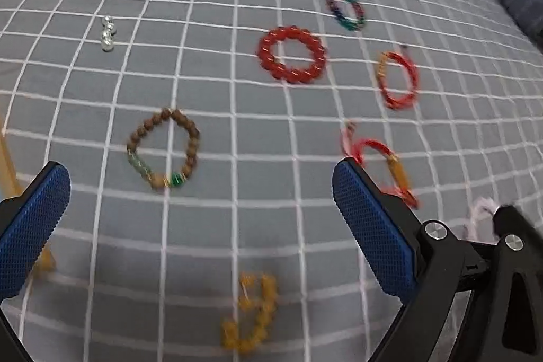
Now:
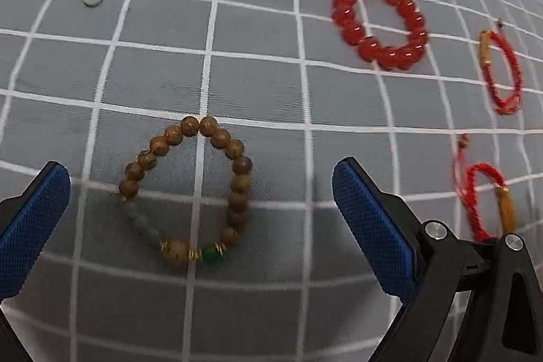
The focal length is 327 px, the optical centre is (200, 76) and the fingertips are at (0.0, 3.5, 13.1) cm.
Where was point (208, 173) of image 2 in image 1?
[175, 139]
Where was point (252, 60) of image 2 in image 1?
[202, 80]
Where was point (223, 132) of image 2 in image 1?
[184, 117]
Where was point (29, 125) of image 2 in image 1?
[72, 117]
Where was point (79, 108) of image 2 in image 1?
[103, 107]
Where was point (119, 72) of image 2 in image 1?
[126, 88]
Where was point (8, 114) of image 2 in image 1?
[59, 111]
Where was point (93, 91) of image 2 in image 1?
[111, 98]
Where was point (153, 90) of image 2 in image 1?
[145, 97]
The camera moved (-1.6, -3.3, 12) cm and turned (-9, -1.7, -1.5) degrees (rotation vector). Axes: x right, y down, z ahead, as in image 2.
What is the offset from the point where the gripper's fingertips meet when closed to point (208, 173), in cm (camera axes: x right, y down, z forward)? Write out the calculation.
Same point in image 1: (175, 139)
Lens distortion: small
With the camera's turn undone = (175, 139) rotated by (9, 1.7, 1.5) degrees = (184, 86)
Parallax in y = 86 - 173 = -87 px
Pixels from centre = 86 - 76 = 10 px
Depth = (focal length * move down - pixels from centre * move ahead) / parallax = (327 * (-3.3) - 10 * 12) / (-87) = (-1079.1 - 120) / (-87) = -1199.1 / (-87) = 13.8 cm
Right of the camera = (x - centre x) * depth / focal length = (208 - 200) * 13.8 / 327 = 0.3 cm
Down from the camera = (y - centre y) * depth / focal length = (173 - 76) * 13.8 / 327 = 4.1 cm
From the fingertips = (right, down, depth) - fingertips = (0.3, 4.1, 13.8) - (0.0, 3.5, 13.1) = (0.3, 0.6, 0.7) cm
Is that point where the fingertips would close? maybe
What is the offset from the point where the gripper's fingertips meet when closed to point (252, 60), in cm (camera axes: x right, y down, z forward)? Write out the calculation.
Same point in image 1: (202, 80)
Lens distortion: small
With the camera's turn undone = (202, 80) rotated by (9, 1.7, 1.5) degrees = (212, 28)
Parallax in x = 212 - 252 = -40 px
Pixels from centre = 212 - 200 = 12 px
Depth = (focal length * move right - pixels from centre * move ahead) / parallax = (327 * (-1.6) - 12 * 12) / (-40) = (-523.2 - 144) / (-40) = -667.2 / (-40) = 16.7 cm
Right of the camera = (x - centre x) * depth / focal length = (252 - 200) * 16.7 / 327 = 2.7 cm
Down from the camera = (y - centre y) * depth / focal length = (60 - 76) * 16.7 / 327 = -0.8 cm
From the fingertips = (right, down, depth) - fingertips = (2.7, -0.8, 16.7) - (0.0, 3.5, 13.1) = (2.7, -4.3, 3.6) cm
Is that point where the fingertips would close? no
